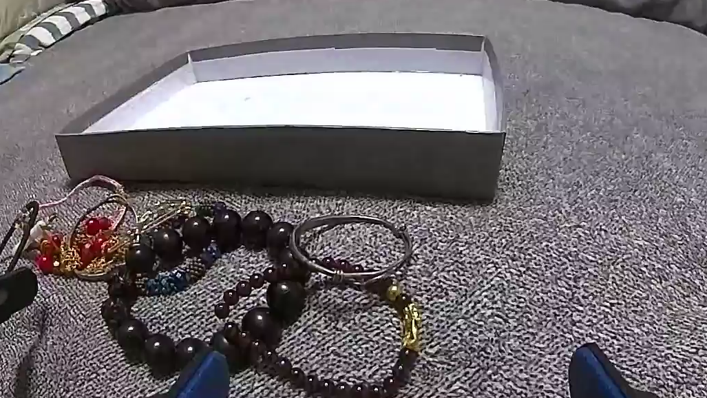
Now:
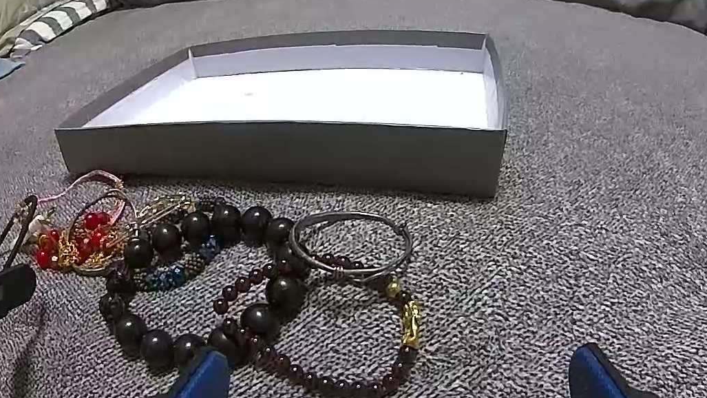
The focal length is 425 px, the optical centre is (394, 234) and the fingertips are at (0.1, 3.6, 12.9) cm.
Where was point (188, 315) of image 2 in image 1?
[190, 319]
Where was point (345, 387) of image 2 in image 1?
[346, 389]
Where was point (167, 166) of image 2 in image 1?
[168, 171]
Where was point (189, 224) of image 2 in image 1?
[190, 228]
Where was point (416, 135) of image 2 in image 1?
[416, 138]
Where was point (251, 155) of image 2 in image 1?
[252, 159]
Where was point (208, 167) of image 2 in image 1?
[209, 172]
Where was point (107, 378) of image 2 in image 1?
[109, 382]
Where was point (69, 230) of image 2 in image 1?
[70, 235]
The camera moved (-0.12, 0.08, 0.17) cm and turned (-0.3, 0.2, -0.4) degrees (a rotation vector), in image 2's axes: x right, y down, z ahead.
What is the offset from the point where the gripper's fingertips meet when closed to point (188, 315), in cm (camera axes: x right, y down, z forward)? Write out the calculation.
In image 1: (190, 319)
Lens distortion: too large to triangulate
Depth by eye ≈ 15.1 cm
Right of the camera ≈ -8.1 cm
Down from the camera ≈ 3.2 cm
From the fingertips = (right, down, depth) - fingertips = (-8.1, 3.2, 15.1) - (0.1, 3.6, 12.9) = (-8.2, -0.4, 2.2) cm
Is that point where the fingertips would close? no
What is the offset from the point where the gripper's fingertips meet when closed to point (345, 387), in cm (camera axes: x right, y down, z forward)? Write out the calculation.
In image 1: (346, 389)
Lens distortion: small
With the camera's turn undone = (346, 389) rotated by (0.3, -0.2, 0.4) degrees = (344, 386)
Disparity in x = 344 - 345 = -1 px, too small to triangulate
Depth by eye ≈ 13.5 cm
Right of the camera ≈ -1.6 cm
Down from the camera ≈ 5.1 cm
From the fingertips = (right, down, depth) - fingertips = (-1.6, 5.1, 13.5) - (0.1, 3.6, 12.9) = (-1.7, 1.5, 0.6) cm
Is that point where the fingertips would close? maybe
